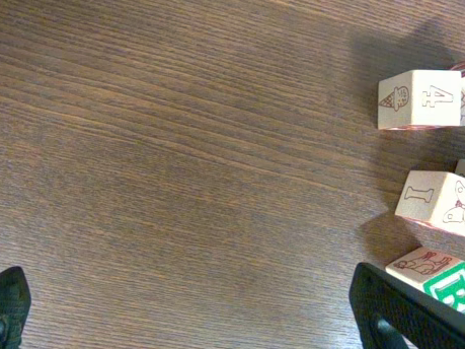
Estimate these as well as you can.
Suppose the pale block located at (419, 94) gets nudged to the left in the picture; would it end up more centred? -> yes
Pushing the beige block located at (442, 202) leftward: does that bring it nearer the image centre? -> yes
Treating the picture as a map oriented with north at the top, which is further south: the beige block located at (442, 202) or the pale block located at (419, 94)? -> the beige block
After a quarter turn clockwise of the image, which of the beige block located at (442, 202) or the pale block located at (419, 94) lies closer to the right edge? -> the pale block
